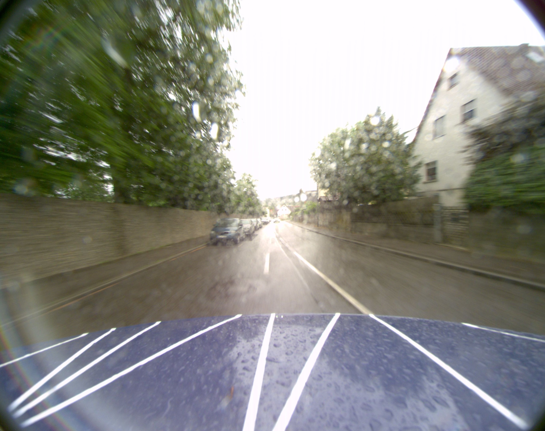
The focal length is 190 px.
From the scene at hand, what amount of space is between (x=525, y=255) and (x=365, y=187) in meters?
7.10

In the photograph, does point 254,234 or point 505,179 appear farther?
point 254,234

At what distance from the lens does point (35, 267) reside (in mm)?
4939

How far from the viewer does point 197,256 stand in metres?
8.55

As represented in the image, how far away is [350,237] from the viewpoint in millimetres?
13303

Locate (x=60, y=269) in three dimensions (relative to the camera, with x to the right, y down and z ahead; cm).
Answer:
(-612, 148, 549)

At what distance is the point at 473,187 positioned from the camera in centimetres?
642

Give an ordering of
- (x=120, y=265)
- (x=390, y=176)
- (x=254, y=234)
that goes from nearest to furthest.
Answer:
(x=120, y=265)
(x=390, y=176)
(x=254, y=234)

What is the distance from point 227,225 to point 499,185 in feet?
42.1

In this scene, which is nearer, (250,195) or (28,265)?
(28,265)

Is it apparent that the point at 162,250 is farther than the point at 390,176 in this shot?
No

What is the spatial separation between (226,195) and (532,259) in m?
20.2

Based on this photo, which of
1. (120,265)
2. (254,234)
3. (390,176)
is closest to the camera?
(120,265)

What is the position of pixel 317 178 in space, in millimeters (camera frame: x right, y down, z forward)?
(4219, -3767, 18486)

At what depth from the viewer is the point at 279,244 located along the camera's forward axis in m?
11.9

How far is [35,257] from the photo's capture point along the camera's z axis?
4.95 metres

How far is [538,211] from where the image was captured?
16.3 ft

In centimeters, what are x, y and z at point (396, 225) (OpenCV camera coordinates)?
(679, 44, 1057)

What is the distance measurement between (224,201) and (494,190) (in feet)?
64.1

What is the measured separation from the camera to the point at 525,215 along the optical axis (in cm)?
518

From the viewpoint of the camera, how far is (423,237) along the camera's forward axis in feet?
28.3

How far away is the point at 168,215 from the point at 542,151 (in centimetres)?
1480

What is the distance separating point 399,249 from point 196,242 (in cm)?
1169
